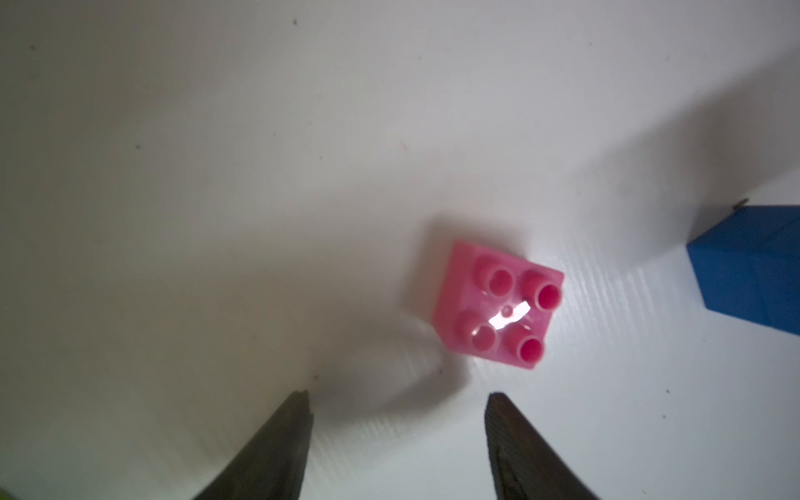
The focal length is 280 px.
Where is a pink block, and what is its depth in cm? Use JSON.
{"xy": [498, 303], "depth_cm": 8.6}
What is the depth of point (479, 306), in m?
0.086
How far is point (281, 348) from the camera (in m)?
0.095
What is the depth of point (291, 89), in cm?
8.4
